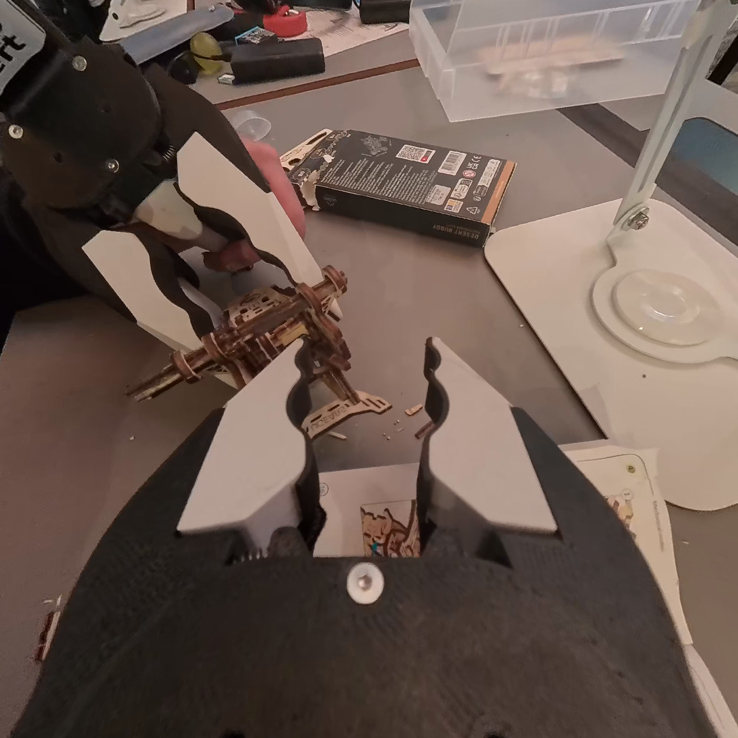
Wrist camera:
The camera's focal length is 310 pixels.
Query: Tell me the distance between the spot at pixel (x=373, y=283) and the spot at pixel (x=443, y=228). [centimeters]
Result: 7.7 cm
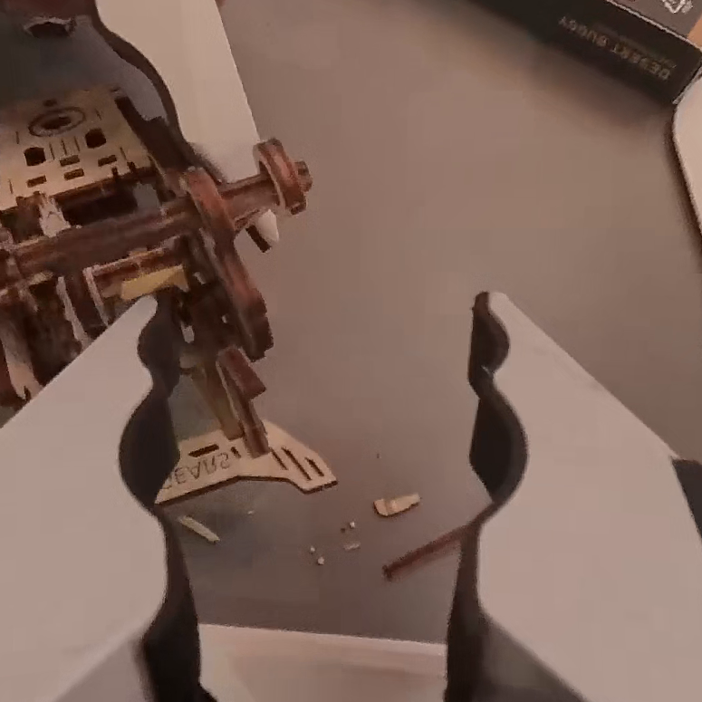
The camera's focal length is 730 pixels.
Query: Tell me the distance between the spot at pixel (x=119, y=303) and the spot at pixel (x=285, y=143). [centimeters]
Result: 11.7 cm
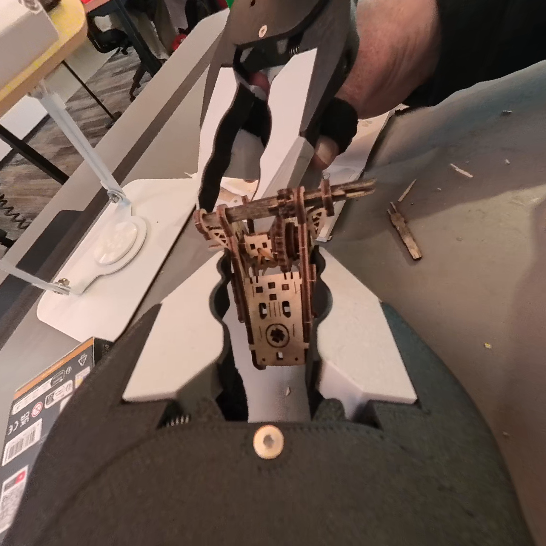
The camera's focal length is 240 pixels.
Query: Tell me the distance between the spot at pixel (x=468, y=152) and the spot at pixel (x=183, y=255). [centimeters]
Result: 27.8 cm
